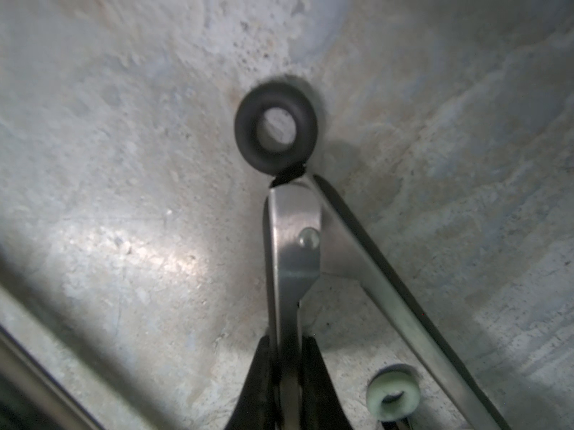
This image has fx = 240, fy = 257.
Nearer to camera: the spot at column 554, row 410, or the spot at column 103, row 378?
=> The spot at column 103, row 378, I think.
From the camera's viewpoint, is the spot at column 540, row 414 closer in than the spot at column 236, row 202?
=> no
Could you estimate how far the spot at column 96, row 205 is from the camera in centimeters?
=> The depth is 7.7 cm.
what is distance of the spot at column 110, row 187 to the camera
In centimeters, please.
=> About 7.6 cm.
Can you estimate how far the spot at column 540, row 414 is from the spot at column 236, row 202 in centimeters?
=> Best guess: 18.6 cm.
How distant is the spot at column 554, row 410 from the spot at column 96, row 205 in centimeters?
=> Around 23.0 cm.
